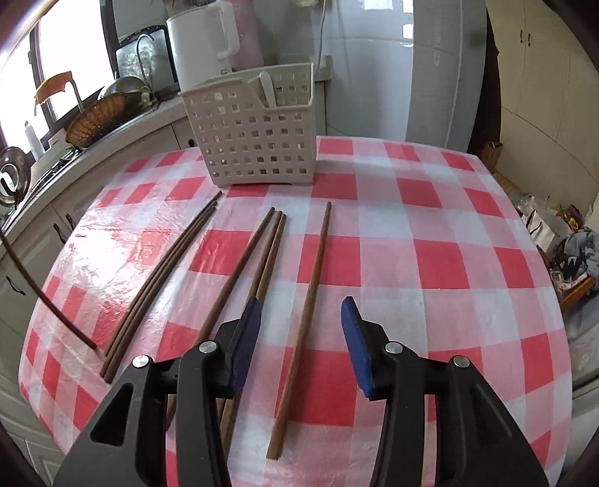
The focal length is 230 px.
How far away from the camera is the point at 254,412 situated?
134mm

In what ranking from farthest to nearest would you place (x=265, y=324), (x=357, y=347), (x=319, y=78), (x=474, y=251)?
1. (x=319, y=78)
2. (x=474, y=251)
3. (x=265, y=324)
4. (x=357, y=347)

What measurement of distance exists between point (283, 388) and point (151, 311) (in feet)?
0.491

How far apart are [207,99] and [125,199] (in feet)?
0.891

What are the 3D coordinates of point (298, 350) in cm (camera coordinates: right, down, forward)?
(-0.2, 7.8, 16.3)

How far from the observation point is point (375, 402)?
0.435 feet

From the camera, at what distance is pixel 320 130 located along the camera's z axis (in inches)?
27.42

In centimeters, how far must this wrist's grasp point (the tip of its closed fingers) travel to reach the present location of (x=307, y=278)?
7.7

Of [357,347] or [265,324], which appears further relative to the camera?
[265,324]

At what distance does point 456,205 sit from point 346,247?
174 mm

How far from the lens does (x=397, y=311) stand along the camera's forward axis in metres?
0.176

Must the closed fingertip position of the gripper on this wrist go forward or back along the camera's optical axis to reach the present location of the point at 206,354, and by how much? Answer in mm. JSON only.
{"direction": "back", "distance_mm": 57}

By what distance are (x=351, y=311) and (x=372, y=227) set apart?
14.6 cm

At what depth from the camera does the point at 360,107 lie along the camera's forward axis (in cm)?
51.1

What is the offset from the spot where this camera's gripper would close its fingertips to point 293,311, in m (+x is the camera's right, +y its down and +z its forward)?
(-0.007, 0.016, 0.057)

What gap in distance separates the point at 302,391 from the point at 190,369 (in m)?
0.108

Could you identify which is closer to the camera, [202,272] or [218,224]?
[202,272]

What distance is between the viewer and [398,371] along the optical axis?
2.54 inches

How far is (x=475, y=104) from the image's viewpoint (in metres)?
0.377

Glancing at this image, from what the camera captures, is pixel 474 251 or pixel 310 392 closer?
pixel 310 392

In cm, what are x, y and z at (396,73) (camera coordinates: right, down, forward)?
(20.0, -36.5, 35.1)

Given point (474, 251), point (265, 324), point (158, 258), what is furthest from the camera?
point (158, 258)

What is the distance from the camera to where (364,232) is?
0.767 feet

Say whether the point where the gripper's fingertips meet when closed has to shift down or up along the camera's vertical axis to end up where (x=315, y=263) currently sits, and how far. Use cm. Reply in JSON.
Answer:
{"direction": "up", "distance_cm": 2.2}

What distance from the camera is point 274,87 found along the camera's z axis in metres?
0.252

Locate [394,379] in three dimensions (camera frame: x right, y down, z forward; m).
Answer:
(0.031, 0.044, 0.063)

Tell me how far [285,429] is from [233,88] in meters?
0.308
